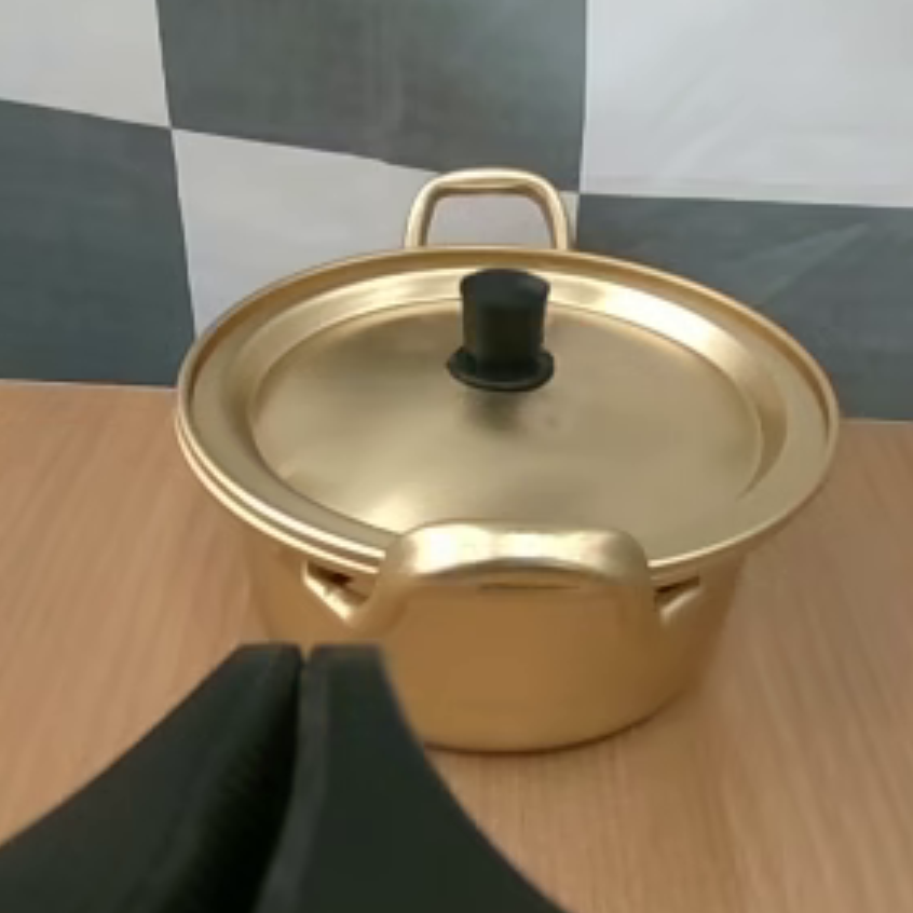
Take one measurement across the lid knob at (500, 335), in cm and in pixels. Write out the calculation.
Actual size ≈ 3.1 cm
Edges: (500, 270), (500, 390)
Apparent size = 390 − 270 = 120 px
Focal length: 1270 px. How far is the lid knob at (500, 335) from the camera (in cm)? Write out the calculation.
Depth = focal length × actual size / apparent size = 1270 × 3.1 / 120 = 32.8 cm
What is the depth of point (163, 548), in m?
0.382
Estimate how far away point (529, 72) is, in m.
0.432
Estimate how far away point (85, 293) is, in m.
0.524
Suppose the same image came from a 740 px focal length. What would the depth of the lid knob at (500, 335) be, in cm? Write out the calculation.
Depth = focal length × actual size / apparent size = 740 × 3.1 / 120 = 19.1 cm
